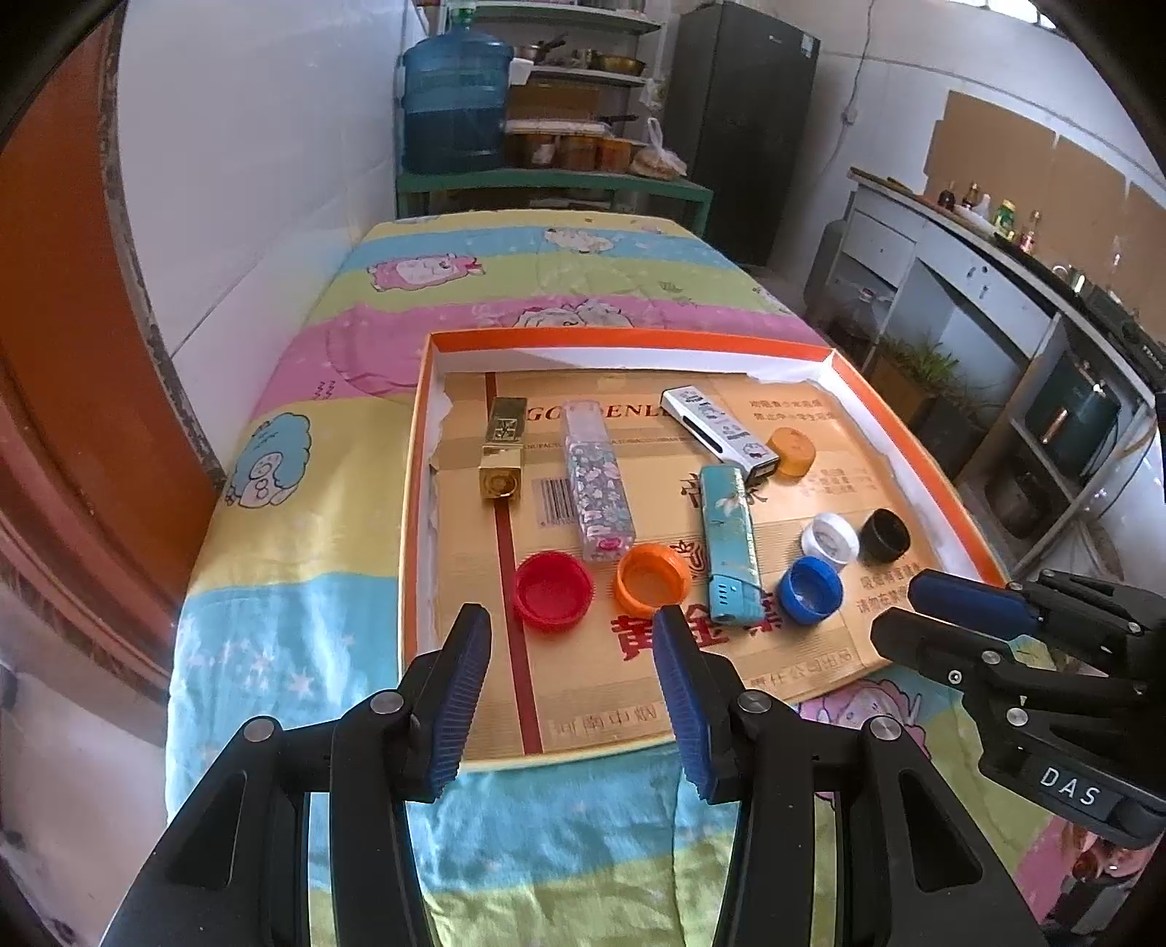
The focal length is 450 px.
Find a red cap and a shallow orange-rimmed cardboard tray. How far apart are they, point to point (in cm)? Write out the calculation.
Red cap: at (552, 583), depth ≈ 17.5 cm
Shallow orange-rimmed cardboard tray: at (581, 692), depth ≈ 15.3 cm
Offset in the image plane ≈ 3.8 cm
Depth offset = 17.5 - 15.3 = 2.2 cm
Straight-line distance = √(offset in the image plane² + depth offset²) = √(3.8² + 2.2²) = 4.4 cm
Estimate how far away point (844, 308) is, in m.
1.33
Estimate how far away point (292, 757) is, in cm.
6.3
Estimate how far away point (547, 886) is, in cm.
10.5
